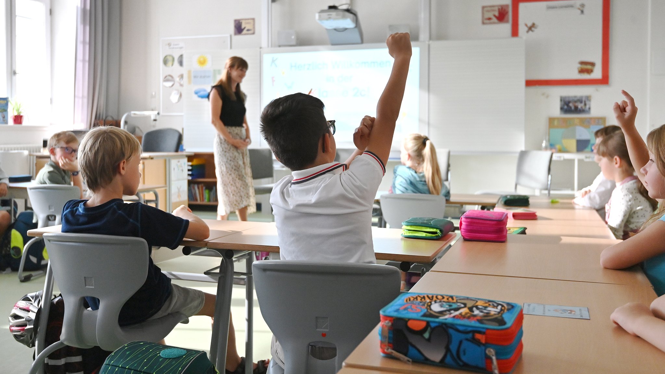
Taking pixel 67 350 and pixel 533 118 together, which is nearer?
pixel 67 350

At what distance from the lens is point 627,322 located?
90 cm

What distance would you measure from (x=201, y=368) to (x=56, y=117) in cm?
697

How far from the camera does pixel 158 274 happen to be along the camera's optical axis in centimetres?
180

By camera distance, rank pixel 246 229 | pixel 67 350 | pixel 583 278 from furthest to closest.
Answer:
pixel 246 229
pixel 67 350
pixel 583 278

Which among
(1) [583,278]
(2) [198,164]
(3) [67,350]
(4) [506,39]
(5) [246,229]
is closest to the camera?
(1) [583,278]

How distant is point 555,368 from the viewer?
761 mm

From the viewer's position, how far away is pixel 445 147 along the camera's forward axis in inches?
254

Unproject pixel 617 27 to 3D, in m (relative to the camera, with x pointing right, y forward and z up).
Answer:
(3.18, 6.13, 1.79)

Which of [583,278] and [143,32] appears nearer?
[583,278]

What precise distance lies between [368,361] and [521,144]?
5.83m

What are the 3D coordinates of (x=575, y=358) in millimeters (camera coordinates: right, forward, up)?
(351, 793, -249)

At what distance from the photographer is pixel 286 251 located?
139 cm

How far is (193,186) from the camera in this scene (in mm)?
7109

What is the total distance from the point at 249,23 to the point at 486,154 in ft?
11.5

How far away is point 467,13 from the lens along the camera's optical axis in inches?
258

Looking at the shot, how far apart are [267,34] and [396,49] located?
5.94 metres

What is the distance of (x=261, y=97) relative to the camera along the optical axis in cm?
696

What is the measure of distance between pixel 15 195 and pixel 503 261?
13.0 feet

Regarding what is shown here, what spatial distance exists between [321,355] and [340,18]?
532 centimetres

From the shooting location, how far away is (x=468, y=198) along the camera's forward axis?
11.9 feet

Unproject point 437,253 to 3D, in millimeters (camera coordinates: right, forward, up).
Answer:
(339, 1765, -215)

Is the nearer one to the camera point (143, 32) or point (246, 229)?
point (246, 229)
